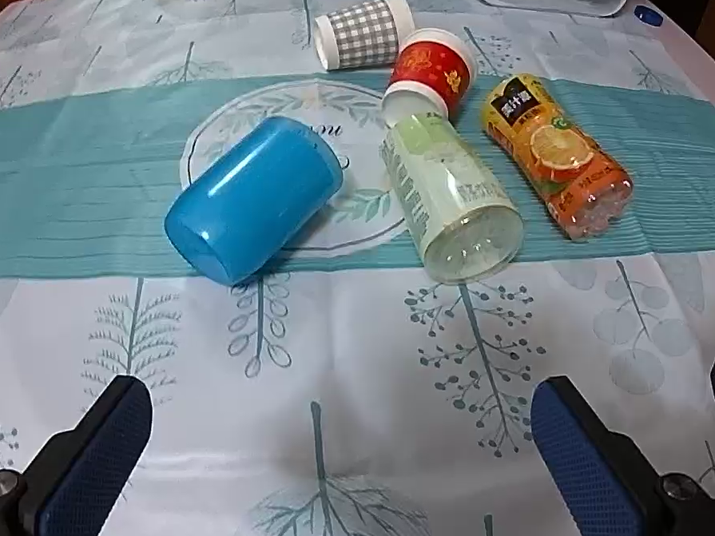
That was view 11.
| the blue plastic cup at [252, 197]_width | 7 centimeters |
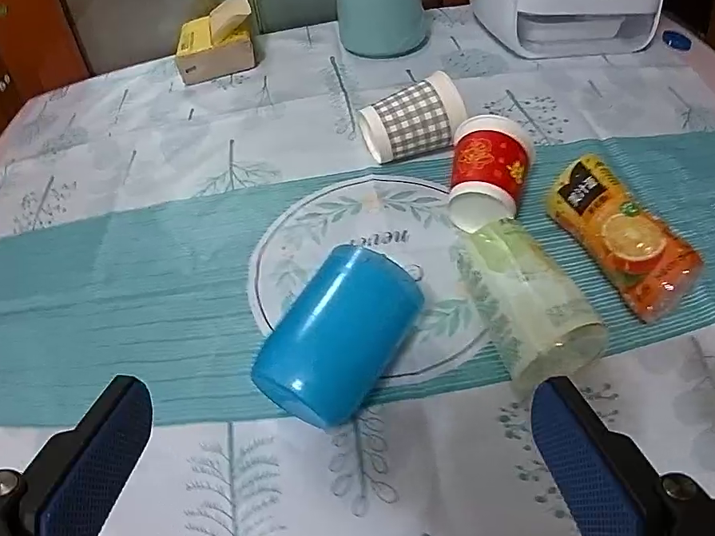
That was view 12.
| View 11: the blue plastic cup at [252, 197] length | 11 centimeters |
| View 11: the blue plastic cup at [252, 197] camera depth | 28 centimeters |
